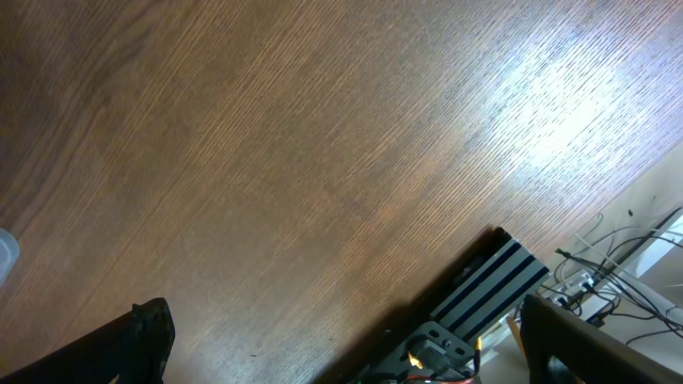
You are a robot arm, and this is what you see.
Input: Would you say the spot at (290, 223) sits under 5 inches away from the camera? (yes/no)
Output: No
Input: Camera distance of the spot at (104, 310)? No need to be exact.
Output: 13 inches
Input: Depth to the spot at (177, 227), please. No need to be exact.
Output: 12 inches
Input: For this image, determine the depth of the spot at (537, 125). No need to be exact.
Output: 11 inches
Input: What distance separates the spot at (329, 240) from the camera? No need to be exact.
Output: 12 inches
Input: Say the depth of the spot at (128, 132). No need to be exact.
Output: 11 inches
Input: Estimate the distance from the camera to the spot at (377, 134). No need to be exact.
Output: 11 inches
Input: Please compute the straight-line distance between the spot at (104, 310) and the spot at (377, 134). No need to be exact.
Output: 12 inches
